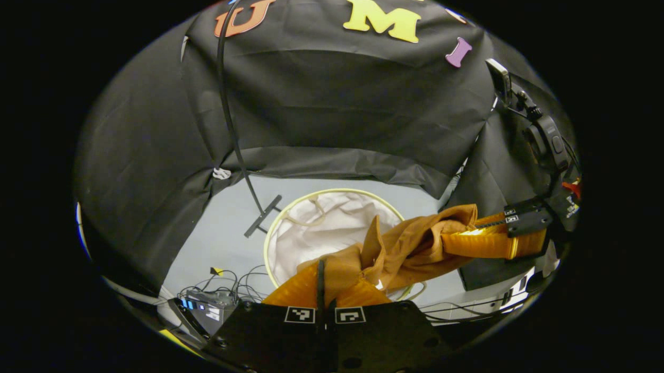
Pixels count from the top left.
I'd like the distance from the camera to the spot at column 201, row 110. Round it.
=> Roughly 58 cm from the viewpoint.
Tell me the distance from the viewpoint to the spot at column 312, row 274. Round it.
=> That's 12 cm.
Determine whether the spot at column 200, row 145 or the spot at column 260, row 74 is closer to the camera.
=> The nearer one is the spot at column 260, row 74.
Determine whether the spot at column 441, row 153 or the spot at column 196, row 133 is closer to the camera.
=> Looks like the spot at column 196, row 133.
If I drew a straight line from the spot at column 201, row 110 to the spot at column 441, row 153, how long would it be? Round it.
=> About 129 cm apart.
